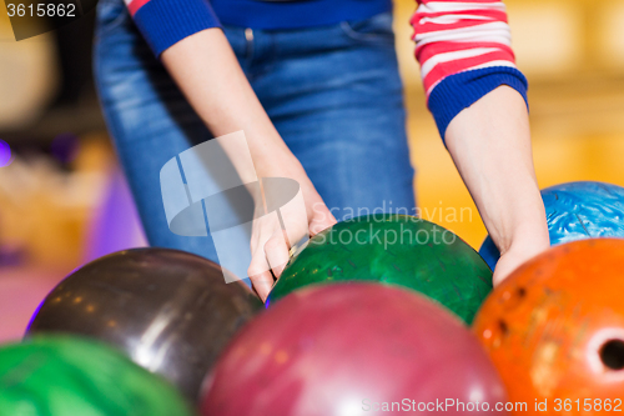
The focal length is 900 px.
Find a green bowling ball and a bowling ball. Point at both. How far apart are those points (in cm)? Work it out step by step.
Green bowling ball: at (392, 261), depth ≈ 87.7 cm
Bowling ball: at (151, 311), depth ≈ 80.9 cm
Difference across the image ≈ 22.7 cm
Depth difference = 87.7 - 80.9 = 6.8 cm
Straight-line distance = √(difference across the image² + depth difference²) = √(22.7² + 6.8²) = 23.7 cm
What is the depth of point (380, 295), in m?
0.709
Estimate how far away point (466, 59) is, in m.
1.073
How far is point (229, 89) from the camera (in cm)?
105.4
